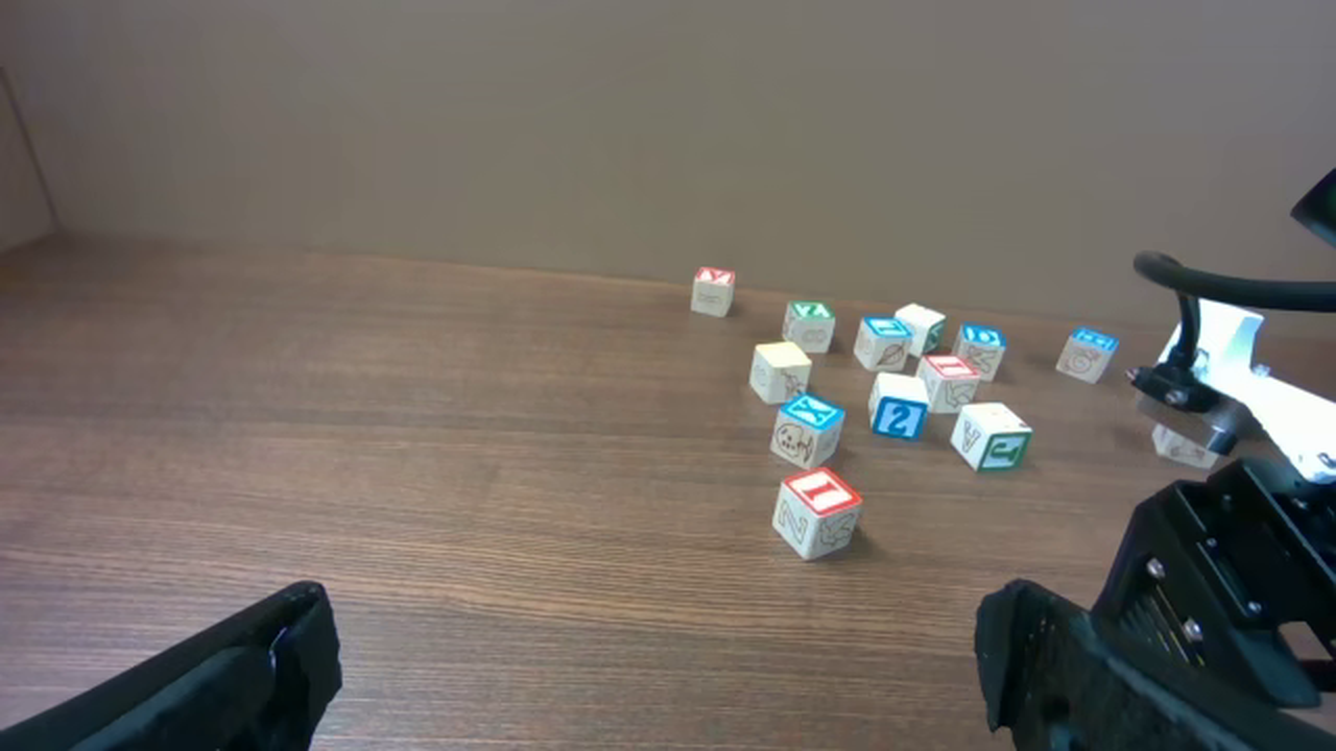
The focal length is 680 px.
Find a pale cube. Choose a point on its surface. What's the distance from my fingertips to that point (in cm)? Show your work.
Where the fingertips would meet: at (661, 617), depth ≈ 9.5 cm
Pale cube: at (819, 507), depth ≈ 32.7 cm
Ahead = object depth - fingertip depth = 32.7 - 9.5 = 23.2 cm
Right of the fingertips ≈ 7.4 cm
Down from the fingertips ≈ 2.9 cm
Distance = sqrt(ahead^2 + right^2 + down^2) = sqrt(23.2^2 + 7.4^2 + 2.9^2) = 24.5 cm
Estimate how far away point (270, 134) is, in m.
0.562
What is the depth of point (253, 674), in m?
0.077
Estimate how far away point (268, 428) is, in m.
0.386
